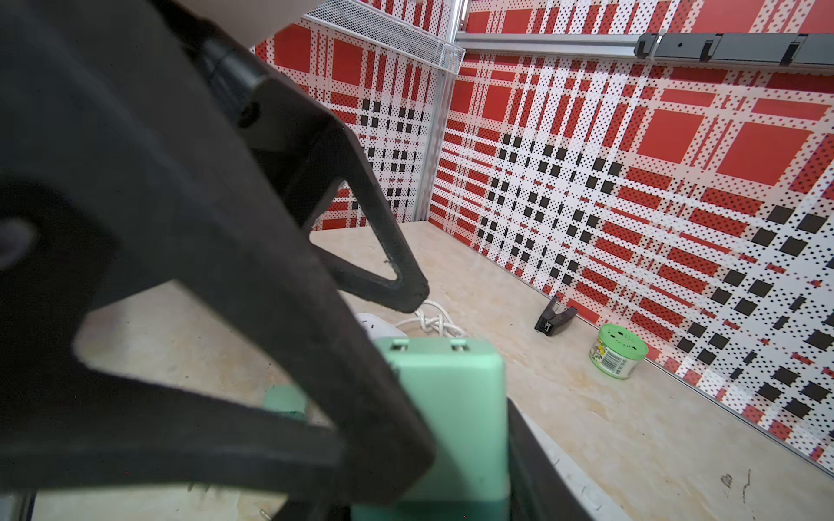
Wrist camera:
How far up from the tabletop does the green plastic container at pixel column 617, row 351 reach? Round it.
about 5 cm
